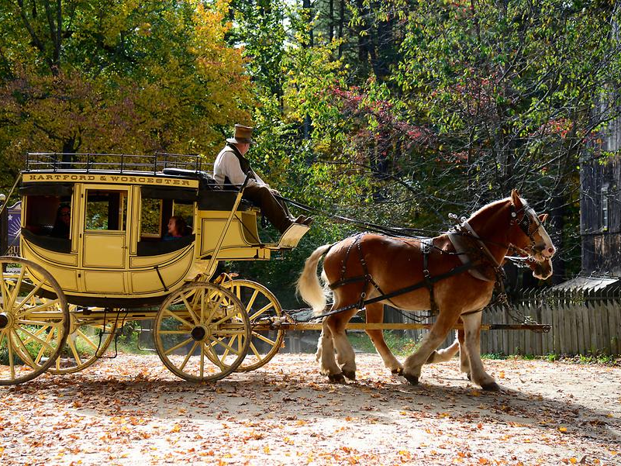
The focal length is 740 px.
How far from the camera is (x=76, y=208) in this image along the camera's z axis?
891 centimetres

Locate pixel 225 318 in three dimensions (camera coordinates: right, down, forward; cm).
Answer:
(-103, 104, 909)

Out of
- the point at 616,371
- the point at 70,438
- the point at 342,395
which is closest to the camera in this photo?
the point at 70,438

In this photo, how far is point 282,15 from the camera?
2909cm

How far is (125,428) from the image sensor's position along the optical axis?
672 cm

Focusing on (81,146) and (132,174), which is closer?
(132,174)

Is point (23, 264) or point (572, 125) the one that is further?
point (572, 125)

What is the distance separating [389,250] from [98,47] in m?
17.6

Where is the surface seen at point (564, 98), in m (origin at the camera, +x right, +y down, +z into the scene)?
(5.11, -2.70, 15.12)

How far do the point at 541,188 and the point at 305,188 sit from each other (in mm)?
8428

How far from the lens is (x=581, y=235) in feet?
66.8

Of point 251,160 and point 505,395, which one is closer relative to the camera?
point 505,395

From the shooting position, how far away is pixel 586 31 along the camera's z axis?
1411 centimetres

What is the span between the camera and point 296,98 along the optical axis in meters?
22.6

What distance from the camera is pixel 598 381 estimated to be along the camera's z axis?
34.1 ft

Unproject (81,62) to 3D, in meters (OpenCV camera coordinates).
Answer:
(-7.49, -5.57, 24.17)

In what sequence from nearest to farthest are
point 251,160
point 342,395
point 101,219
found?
point 342,395, point 101,219, point 251,160

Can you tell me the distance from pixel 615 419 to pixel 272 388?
3.80 meters

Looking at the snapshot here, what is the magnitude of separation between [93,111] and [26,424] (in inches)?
582

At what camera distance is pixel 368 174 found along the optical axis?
17782 millimetres

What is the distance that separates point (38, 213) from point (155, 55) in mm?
14964

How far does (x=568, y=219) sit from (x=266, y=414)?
20.9 metres

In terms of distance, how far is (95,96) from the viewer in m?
20.6
